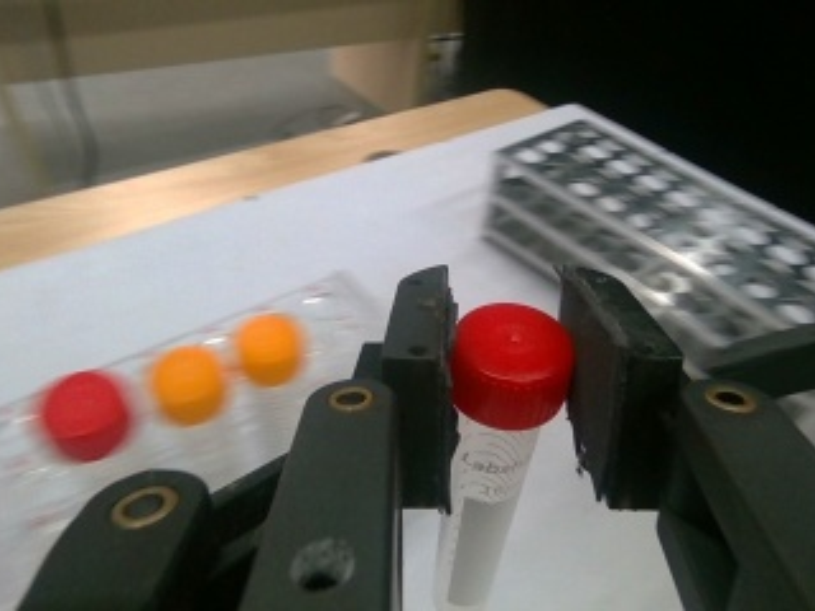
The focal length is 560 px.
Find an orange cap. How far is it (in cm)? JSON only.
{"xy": [271, 339], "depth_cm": 16.2}
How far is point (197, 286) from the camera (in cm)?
34.6
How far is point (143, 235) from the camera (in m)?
0.37
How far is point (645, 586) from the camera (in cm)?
24.6
